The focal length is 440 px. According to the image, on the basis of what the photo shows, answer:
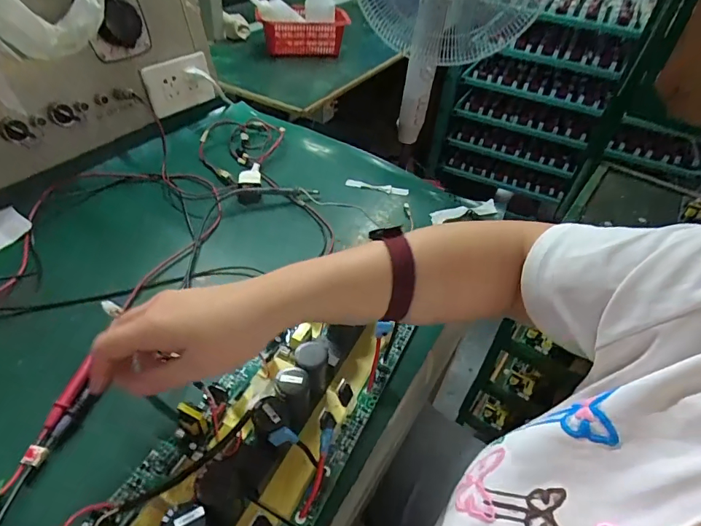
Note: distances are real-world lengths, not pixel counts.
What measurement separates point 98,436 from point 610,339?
404 mm

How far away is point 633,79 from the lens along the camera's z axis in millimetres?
947

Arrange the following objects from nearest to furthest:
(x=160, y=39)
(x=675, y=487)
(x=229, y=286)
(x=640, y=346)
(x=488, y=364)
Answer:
(x=675, y=487), (x=640, y=346), (x=229, y=286), (x=160, y=39), (x=488, y=364)

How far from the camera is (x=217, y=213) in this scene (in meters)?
0.57

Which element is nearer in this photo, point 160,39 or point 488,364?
point 160,39

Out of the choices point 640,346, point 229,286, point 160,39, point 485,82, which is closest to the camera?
point 640,346

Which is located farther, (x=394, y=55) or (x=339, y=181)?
(x=394, y=55)

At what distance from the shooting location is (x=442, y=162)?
5.145 ft

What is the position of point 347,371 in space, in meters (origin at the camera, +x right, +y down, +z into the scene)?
(-0.003, 0.109, 0.438)

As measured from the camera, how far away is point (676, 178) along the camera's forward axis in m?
1.30

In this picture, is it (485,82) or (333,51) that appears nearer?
(333,51)

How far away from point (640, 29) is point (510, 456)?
1544 millimetres

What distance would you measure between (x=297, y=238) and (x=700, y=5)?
0.85m

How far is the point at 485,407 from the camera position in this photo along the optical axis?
0.97 meters

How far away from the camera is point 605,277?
0.30 metres

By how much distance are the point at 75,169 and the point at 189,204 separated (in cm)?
16.9

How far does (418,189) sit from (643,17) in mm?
1225

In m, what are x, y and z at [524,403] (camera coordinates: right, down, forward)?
(0.340, 0.276, 0.854)

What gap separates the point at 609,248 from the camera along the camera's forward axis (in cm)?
30.5

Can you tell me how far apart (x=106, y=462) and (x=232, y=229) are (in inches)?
11.99

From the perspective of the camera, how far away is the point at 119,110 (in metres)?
0.61

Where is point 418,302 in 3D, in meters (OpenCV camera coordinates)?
(0.055, 0.032, 0.353)

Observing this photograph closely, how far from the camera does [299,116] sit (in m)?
0.83
